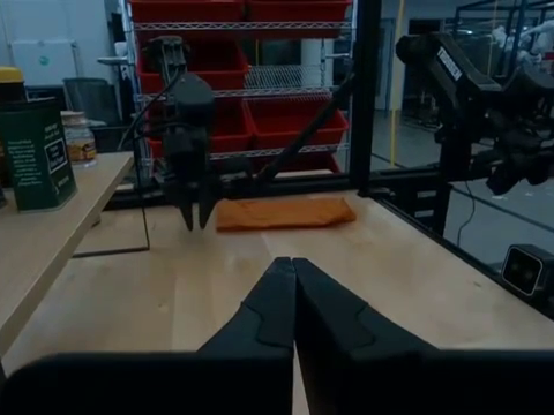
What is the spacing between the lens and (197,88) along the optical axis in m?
0.57

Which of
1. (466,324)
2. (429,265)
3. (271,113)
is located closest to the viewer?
(466,324)

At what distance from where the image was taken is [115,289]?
440 mm

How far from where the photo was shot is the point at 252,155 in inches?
77.91

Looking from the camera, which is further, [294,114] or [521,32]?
[521,32]

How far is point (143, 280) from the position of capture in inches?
18.10

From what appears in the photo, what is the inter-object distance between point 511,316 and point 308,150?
1.71m

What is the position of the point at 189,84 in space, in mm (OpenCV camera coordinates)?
(-134, -188, 567)

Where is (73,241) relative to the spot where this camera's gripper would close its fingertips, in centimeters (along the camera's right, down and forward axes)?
(-14.1, 0.2, 13.2)

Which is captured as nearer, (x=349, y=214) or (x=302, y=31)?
(x=349, y=214)

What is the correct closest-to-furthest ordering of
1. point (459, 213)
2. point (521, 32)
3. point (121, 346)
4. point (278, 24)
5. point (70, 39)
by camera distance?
point (121, 346) → point (278, 24) → point (459, 213) → point (70, 39) → point (521, 32)

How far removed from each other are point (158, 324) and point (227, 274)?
11.8cm

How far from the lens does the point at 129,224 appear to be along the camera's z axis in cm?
63.9

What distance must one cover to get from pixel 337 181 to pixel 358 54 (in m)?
0.25

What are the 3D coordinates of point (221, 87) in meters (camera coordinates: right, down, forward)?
(-0.289, -0.617, 1.908)

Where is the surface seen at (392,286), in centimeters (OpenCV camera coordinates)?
(13.6, 9.3, 44.4)

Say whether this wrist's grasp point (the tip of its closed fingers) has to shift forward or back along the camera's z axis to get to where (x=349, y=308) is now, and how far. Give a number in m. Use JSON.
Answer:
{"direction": "back", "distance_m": 0.036}

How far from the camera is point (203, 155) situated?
1.862 feet

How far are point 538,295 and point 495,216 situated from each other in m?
2.55

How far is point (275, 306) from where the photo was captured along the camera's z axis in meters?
0.07

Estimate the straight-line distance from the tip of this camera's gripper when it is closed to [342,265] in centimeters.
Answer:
39.6

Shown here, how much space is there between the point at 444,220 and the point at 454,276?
433mm

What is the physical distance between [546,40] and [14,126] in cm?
551.8

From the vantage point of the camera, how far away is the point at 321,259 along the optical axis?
0.51 meters

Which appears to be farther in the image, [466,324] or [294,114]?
[294,114]

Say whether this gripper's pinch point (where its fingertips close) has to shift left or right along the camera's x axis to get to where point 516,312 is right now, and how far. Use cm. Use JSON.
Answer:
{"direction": "right", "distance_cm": 24.3}

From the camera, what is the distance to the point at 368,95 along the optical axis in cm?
74.9
